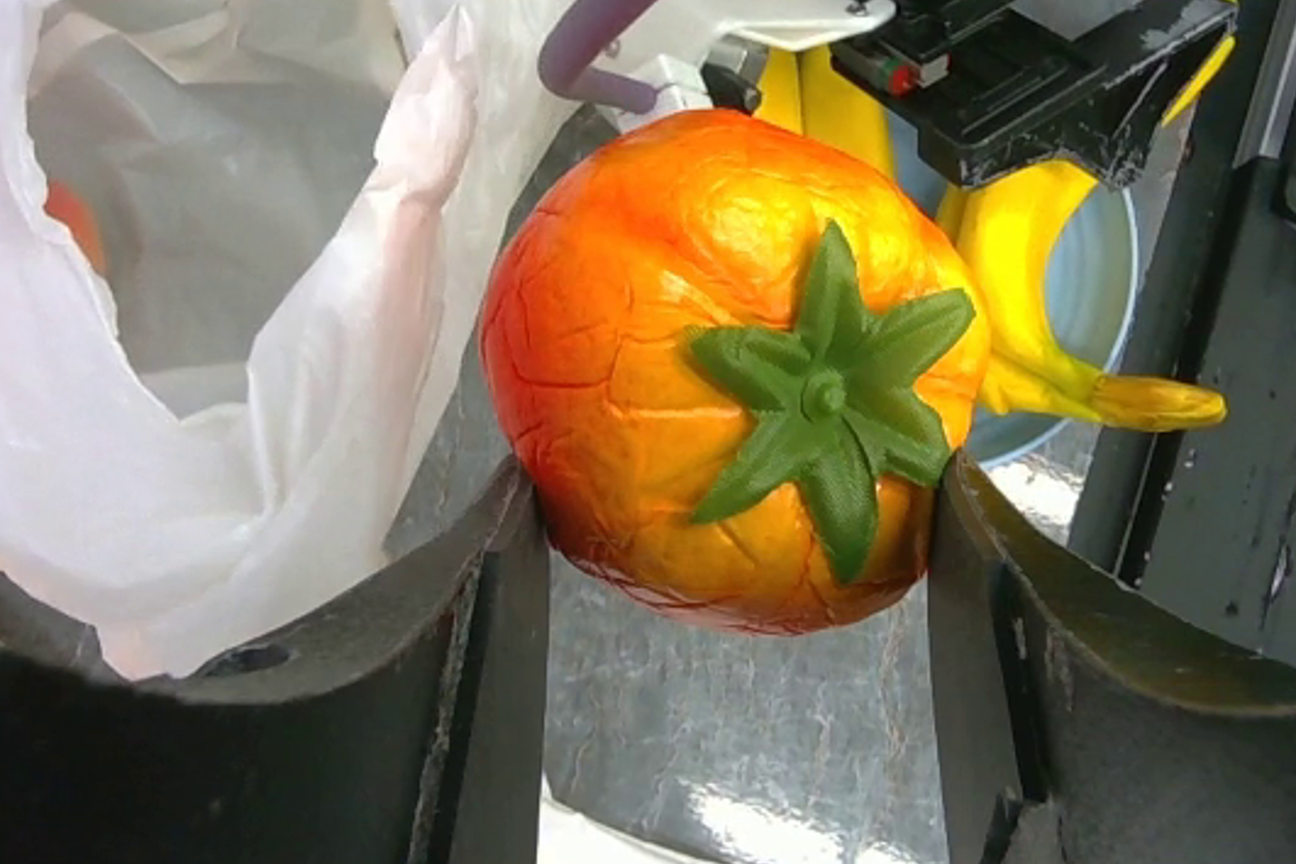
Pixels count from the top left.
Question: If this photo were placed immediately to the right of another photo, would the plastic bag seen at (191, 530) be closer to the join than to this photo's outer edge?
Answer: yes

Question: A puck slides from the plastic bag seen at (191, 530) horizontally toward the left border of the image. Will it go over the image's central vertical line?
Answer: no

